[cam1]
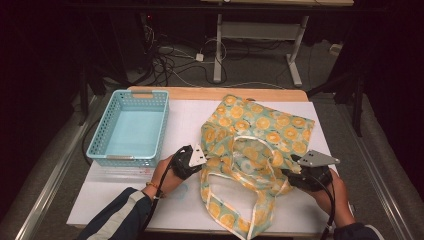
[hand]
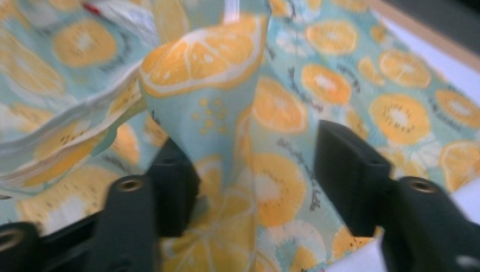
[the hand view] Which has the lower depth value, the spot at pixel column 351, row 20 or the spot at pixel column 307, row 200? The spot at pixel column 307, row 200
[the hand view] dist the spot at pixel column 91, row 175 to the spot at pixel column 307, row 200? 0.129 m
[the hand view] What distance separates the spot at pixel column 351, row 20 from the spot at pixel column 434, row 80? 0.105 m
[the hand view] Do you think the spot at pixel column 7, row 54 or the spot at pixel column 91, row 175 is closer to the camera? The spot at pixel column 91, row 175
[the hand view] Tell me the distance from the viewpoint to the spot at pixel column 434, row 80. 0.261 m
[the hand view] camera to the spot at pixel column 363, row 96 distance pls 0.226 m
